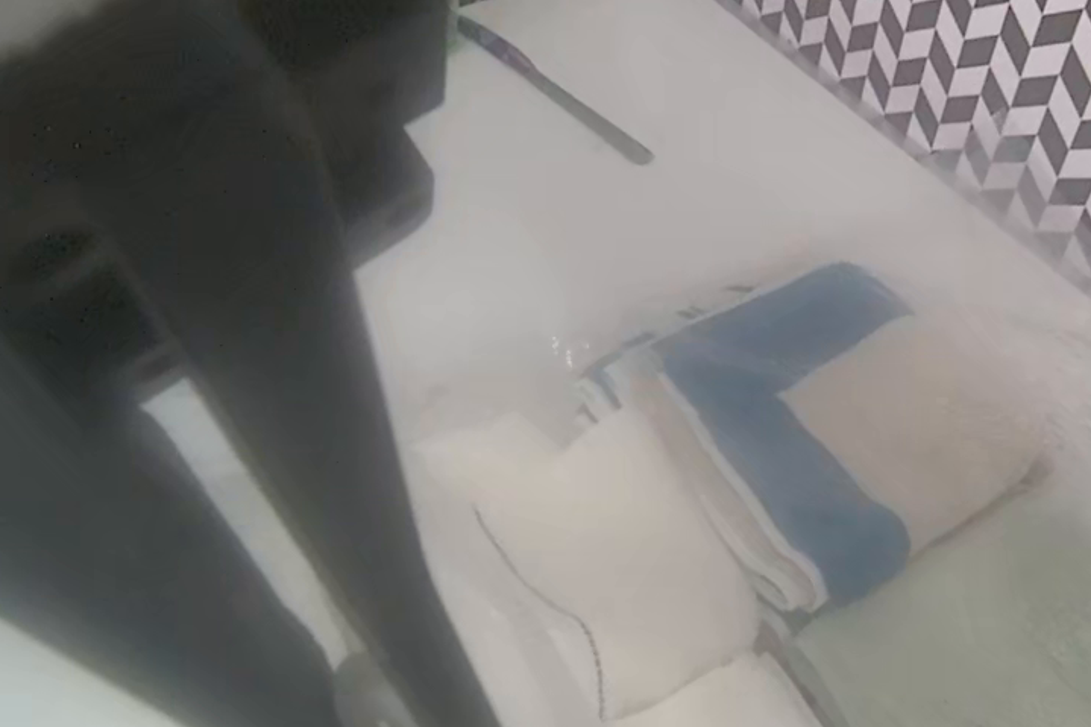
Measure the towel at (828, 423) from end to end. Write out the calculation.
Physical span: about 16.7 cm
Edge pixels: (733, 304), (926, 546)
Span in pixels = sqrt((926 - 733)^2 + (546 - 304)^2) = 310 px
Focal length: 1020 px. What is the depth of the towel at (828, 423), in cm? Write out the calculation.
Distance from the camera = focal length * physical span / span in pixels = 1020 * 16.7 / 310 = 54.9 cm
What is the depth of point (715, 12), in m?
0.821
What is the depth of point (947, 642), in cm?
46.3
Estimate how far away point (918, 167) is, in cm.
70.5
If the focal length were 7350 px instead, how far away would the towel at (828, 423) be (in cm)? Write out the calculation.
Distance from the camera = focal length * physical span / span in pixels = 7350 * 16.7 / 310 = 396.0 cm
